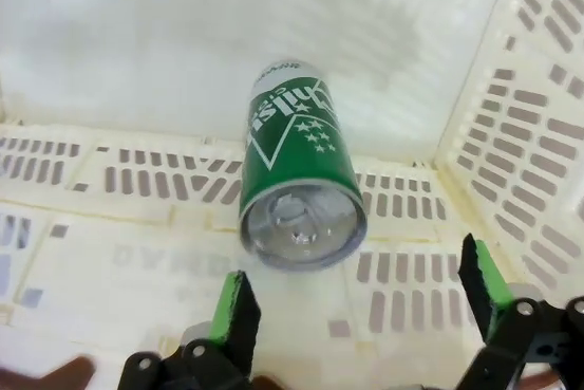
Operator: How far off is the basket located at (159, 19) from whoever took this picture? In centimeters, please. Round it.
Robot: It's roughly 21 cm from the lens.
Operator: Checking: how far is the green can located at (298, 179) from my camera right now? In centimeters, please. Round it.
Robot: 15 cm or so.
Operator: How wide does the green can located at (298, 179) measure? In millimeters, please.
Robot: Around 49 mm, I'd say.
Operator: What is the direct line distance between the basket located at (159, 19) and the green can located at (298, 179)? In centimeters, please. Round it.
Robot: Approximately 15 cm.
